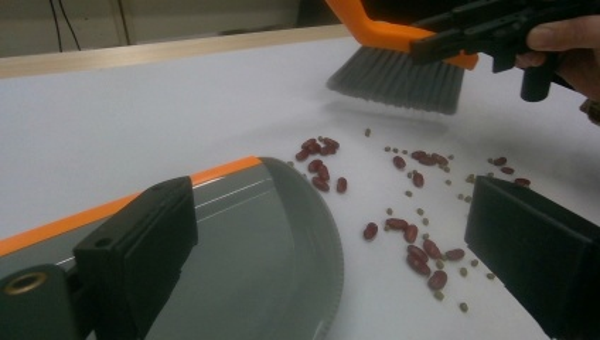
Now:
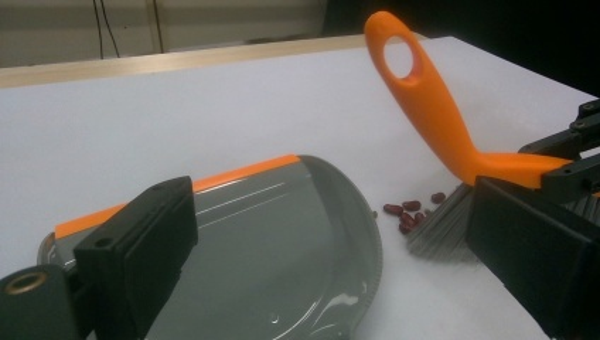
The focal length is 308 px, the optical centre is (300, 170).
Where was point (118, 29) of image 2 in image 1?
[77, 20]
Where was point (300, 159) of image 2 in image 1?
[262, 161]
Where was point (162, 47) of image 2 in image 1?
[128, 39]
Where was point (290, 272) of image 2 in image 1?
[245, 289]
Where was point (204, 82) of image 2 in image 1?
[159, 78]
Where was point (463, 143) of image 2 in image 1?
moved
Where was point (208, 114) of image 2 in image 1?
[162, 112]
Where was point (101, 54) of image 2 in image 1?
[59, 47]
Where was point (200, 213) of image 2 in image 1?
hidden
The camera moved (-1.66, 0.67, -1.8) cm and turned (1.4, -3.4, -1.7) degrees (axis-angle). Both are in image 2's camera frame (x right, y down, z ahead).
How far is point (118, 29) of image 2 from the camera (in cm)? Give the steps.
Same point in image 1: (77, 20)
Lens distortion: small
Corrected for the turn = (77, 20) rotated by (-1.4, 3.4, 1.7) degrees = (110, 29)
Disparity in x = 110 - 118 = -8 px, too small to triangulate
Depth ~ 119.6 cm
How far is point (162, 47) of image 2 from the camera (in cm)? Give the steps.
Same point in image 1: (128, 39)
Lens distortion: small
Corrected for the turn = (128, 39) rotated by (-1.4, 3.4, 1.7) degrees = (156, 47)
Disparity in x = 156 - 162 = -6 px, too small to triangulate
Depth ~ 134.9 cm
